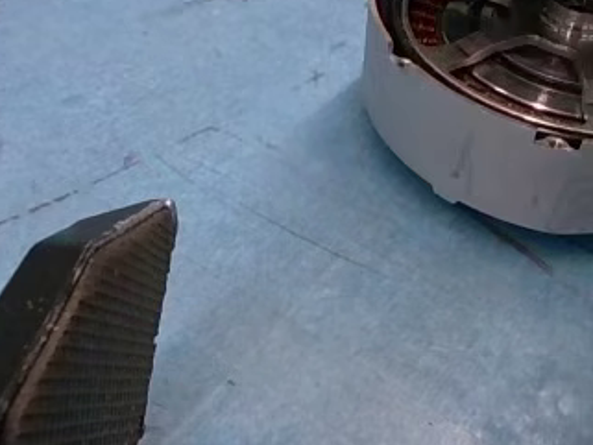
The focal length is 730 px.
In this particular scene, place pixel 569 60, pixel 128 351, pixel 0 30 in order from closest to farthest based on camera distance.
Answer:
pixel 128 351 < pixel 569 60 < pixel 0 30

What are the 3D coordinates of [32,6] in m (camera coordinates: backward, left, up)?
(-0.209, 0.075, 0.062)

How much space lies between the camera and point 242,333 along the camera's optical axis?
13.2 centimetres

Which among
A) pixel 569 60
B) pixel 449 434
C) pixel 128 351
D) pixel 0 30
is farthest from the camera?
pixel 0 30

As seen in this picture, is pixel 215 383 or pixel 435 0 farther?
pixel 435 0

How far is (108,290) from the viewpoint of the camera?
0.08m

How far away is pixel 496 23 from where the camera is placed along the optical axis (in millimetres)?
152

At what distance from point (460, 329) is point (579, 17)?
71 mm

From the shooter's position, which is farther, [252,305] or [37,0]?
[37,0]

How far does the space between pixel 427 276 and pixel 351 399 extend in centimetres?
3.1

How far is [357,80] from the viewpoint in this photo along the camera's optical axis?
0.19 m

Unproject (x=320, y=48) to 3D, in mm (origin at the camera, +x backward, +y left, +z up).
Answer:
(-198, -7, 48)

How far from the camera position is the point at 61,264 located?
79mm

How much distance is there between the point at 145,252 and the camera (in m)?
0.10

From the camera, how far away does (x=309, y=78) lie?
0.19 m

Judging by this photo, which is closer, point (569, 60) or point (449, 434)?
point (449, 434)

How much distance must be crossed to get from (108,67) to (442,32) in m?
0.09

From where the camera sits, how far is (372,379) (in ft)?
0.41

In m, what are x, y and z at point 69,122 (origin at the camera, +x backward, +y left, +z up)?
(-0.173, 0.053, 0.023)

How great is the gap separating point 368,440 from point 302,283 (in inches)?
1.31

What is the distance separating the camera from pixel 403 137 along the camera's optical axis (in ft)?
0.48

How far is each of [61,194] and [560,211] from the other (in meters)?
0.10

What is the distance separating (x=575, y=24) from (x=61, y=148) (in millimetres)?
116
